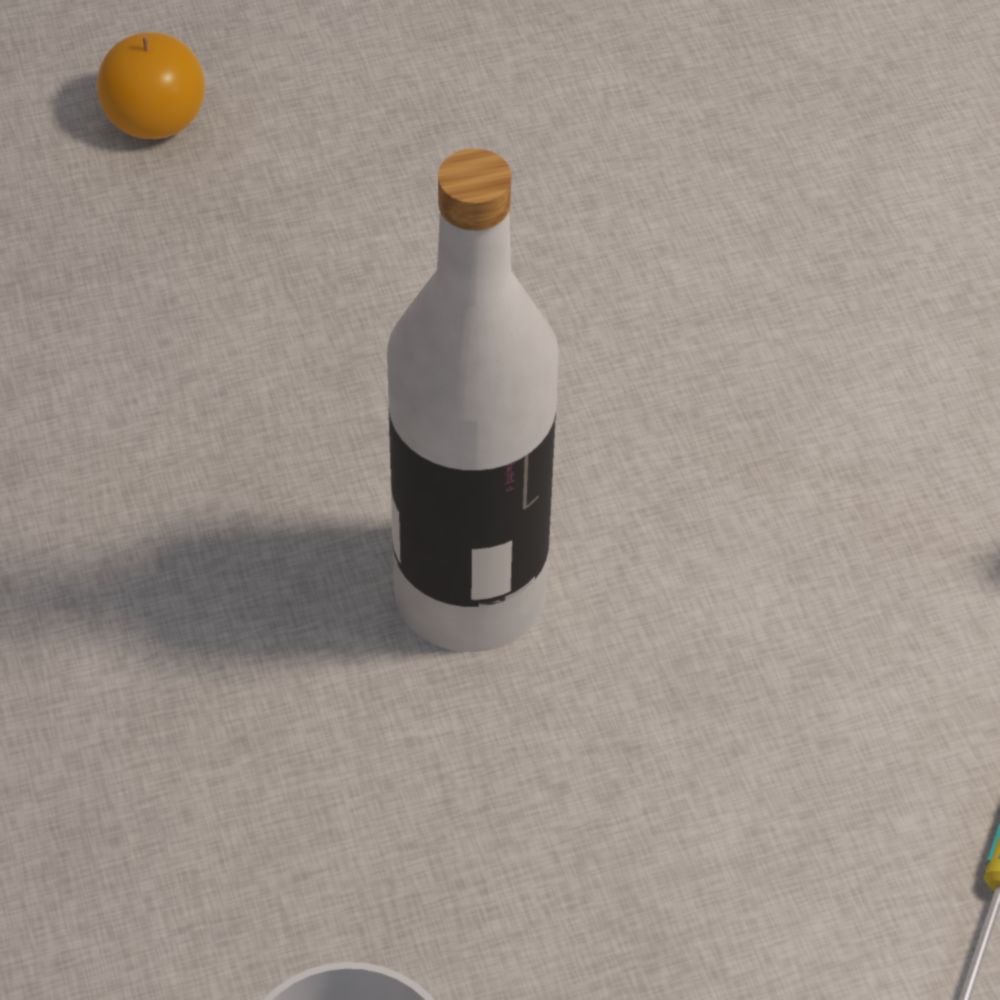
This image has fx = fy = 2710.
measured depth of the bottle at 472,427 (meters) = 1.18
the point at 207,607 depth (meters) = 1.34
more distant of the point at 999,870 / the point at 15,65 = point at 15,65
camera range to the point at 537,536 (meters) = 1.27
closer to camera (the point at 486,74 vs the point at 475,649) = point at 475,649
the point at 167,130 z-depth (meters) = 1.50
3D dist the point at 999,870 to the bottle at 472,427 (meters) = 0.32
